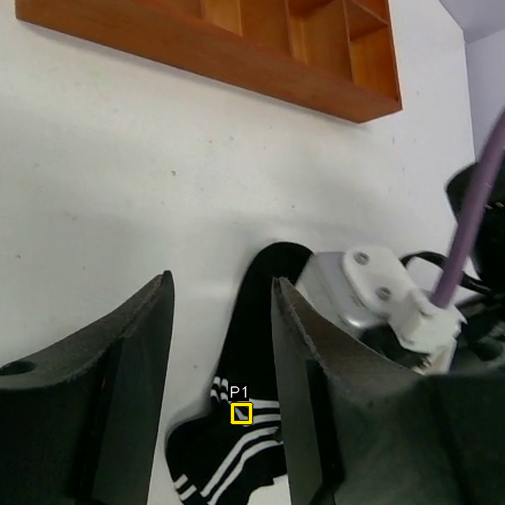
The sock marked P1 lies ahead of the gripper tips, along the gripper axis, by 17 mm.
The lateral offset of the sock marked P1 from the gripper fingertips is 7 mm to the right.
